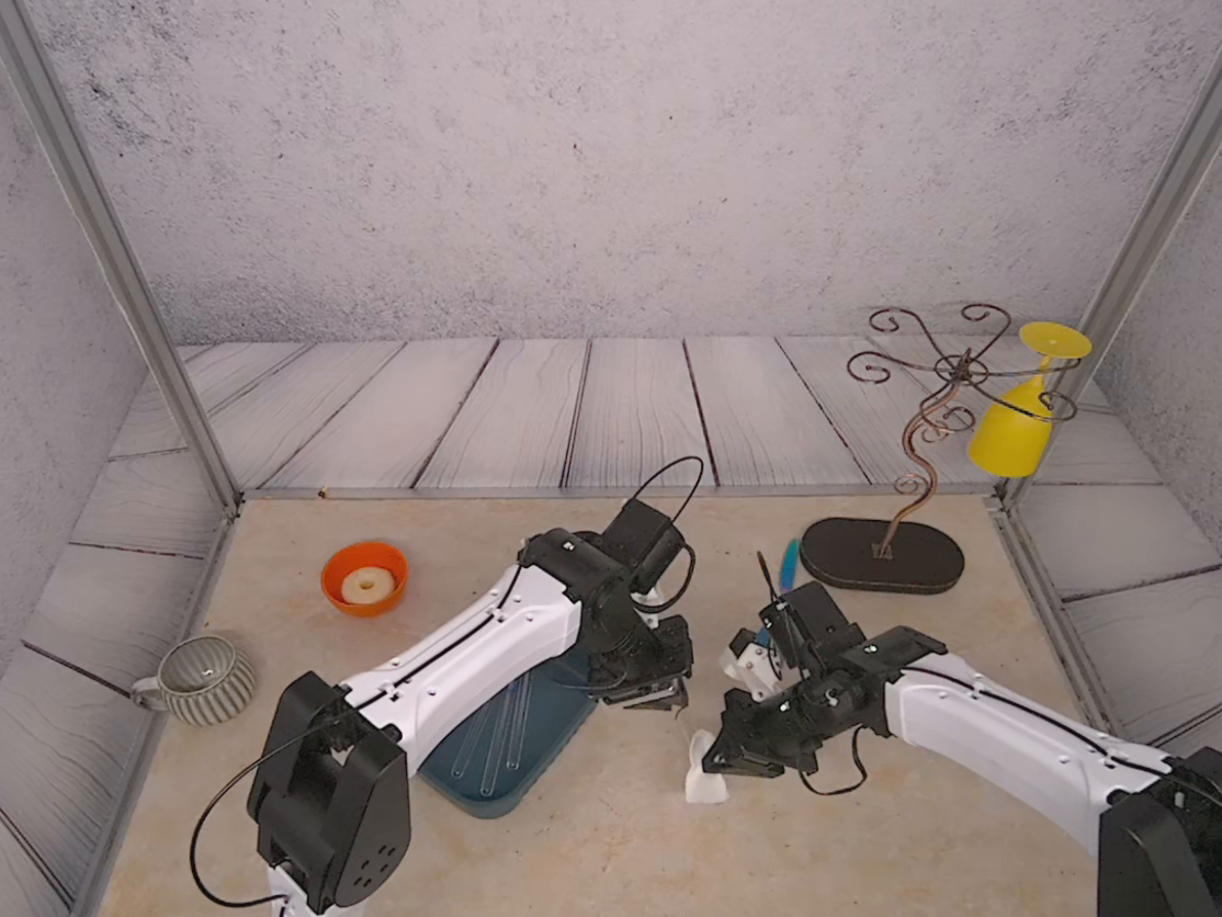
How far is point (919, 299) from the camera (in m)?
1.042
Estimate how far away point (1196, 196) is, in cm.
90.5
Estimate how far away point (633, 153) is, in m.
0.904
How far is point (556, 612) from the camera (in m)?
0.593
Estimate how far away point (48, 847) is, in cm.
85.9
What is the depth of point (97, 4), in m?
0.793
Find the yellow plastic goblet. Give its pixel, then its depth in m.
(1011, 437), 0.988 m
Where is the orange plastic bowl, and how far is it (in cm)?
(363, 578), 108.6 cm
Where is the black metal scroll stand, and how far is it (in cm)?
(902, 556), 112.9 cm
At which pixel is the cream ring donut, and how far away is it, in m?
(361, 585), 1.077 m
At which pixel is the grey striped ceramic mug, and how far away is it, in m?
(185, 685), 1.008 m
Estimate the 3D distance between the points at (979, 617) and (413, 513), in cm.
79.6
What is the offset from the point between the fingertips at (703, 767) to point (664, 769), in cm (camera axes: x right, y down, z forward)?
-2.9, 3.0, 10.5
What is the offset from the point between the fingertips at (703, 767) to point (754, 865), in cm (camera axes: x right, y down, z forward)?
5.9, 11.4, 3.4
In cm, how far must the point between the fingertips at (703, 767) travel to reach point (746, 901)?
14.8
